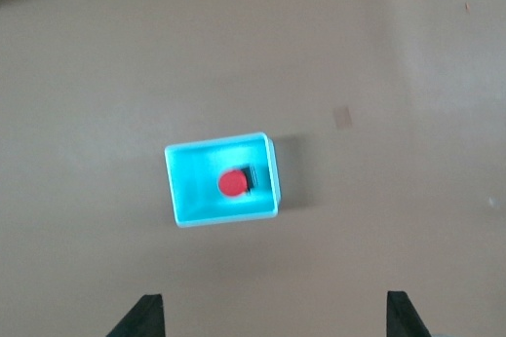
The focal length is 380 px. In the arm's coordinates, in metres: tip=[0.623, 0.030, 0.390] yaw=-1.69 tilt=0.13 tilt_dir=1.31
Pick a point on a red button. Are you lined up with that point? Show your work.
Red button: pixel (232, 183)
Going straight down, the gripper lands at: (328, 181)
Offset right in the image ≈ -0.128 m
Offset up in the image ≈ 0.006 m
Image right, in the arm's axes = (cos(yaw), sin(yaw)) = (cos(-1.69), sin(-1.69)) = (-0.119, -0.993)
Image up, in the arm's axes = (-sin(yaw), cos(yaw)) = (0.993, -0.119)
Move = offset right × image right + offset up × image up = -0.128 × (-0.119, -0.993) + 0.006 × (0.993, -0.119) = (0.021, 0.126) m
Target = tip + move = (0.623, 0.030) + (0.021, 0.126) = (0.644, 0.156) m
Length of the move = √(0.021² + 0.126²) = 0.128 m
Lined up (within 0.02 m)? 0.128 ≥ 0.02, so no
